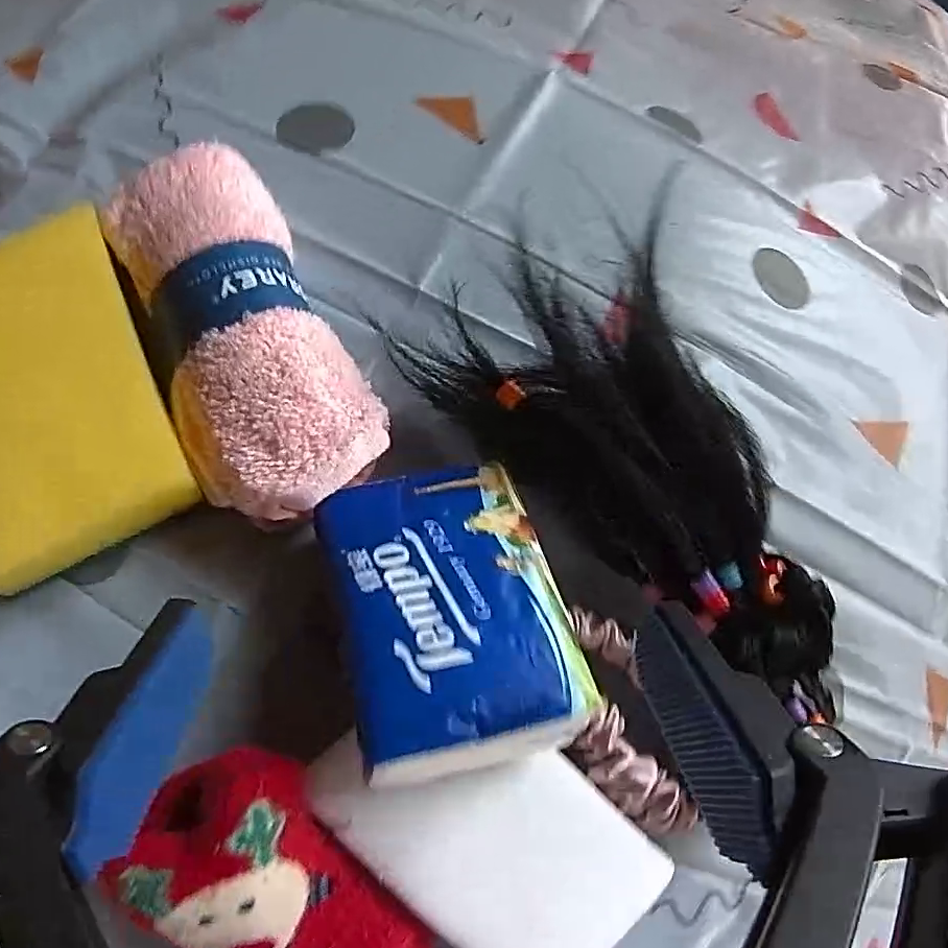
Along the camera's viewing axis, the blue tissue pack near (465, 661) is 132 millimeters out.
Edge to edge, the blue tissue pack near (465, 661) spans 49 millimeters.
